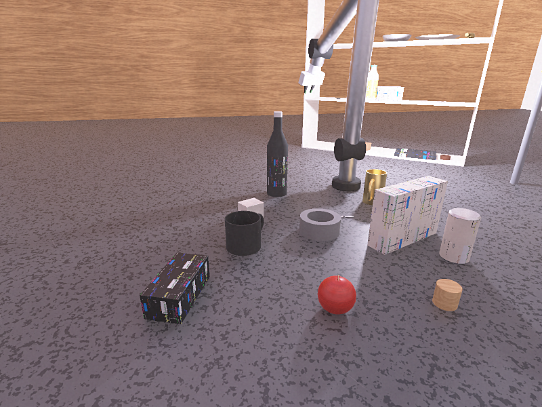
The image puts the box near x=406, y=213 at a depth of 78.6 cm.
The image puts the mug near x=243, y=235 at a depth of 76.5 cm.
The image puts the spot at pixel x=360, y=123 at a depth of 115.8 cm.
The image puts the spot at pixel x=127, y=405 at a depth of 42.8 cm.
The image puts the spot at pixel x=137, y=199 at a depth of 114.6 cm.
The image puts the spot at pixel x=417, y=206 at a depth of 80.3 cm.
